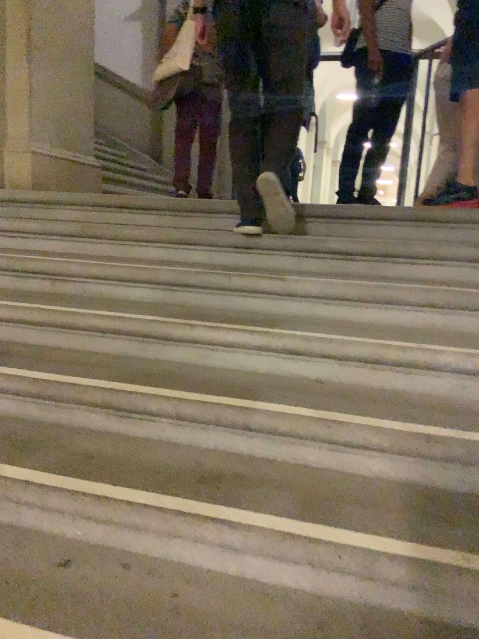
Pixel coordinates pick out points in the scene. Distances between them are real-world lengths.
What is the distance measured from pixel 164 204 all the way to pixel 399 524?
7.06 feet

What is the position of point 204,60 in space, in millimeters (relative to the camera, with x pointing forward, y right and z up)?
(3881, -250, 1858)

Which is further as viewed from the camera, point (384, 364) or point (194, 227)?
point (194, 227)

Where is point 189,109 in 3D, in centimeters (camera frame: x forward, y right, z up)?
(398, -37, 153)

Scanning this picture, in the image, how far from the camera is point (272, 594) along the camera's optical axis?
119cm

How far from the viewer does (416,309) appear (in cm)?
192

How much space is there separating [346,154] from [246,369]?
7.25 ft

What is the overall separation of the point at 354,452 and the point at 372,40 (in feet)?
8.67

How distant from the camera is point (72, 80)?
3.60 meters

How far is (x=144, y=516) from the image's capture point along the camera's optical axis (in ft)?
4.18

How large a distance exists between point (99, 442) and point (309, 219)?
4.77 feet

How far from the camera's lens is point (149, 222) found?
274cm

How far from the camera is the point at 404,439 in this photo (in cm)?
140

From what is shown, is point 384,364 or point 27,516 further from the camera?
point 384,364

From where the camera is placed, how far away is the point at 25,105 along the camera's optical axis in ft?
10.6

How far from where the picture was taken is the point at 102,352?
6.17ft

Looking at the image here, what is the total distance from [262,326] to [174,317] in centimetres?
33

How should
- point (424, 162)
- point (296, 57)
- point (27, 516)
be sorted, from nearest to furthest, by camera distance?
point (27, 516)
point (296, 57)
point (424, 162)

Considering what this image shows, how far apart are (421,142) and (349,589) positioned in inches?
111

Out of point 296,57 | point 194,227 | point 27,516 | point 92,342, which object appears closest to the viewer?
point 27,516

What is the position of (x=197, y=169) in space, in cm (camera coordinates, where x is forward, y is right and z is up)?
(404, -32, 109)

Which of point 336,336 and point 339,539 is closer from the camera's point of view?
point 339,539

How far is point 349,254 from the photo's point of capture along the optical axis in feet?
7.57
